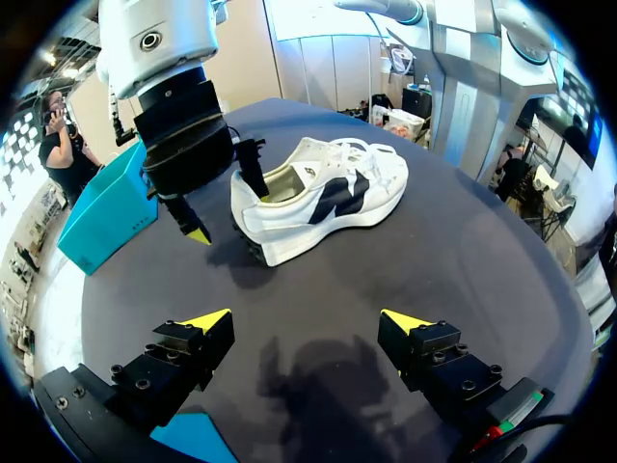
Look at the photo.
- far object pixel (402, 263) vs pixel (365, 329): pixel (402, 263)
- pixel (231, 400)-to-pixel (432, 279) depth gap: 6.6 cm
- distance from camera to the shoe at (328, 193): 23.5 cm
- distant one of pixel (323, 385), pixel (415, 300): pixel (415, 300)
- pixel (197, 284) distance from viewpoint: 26.6 cm
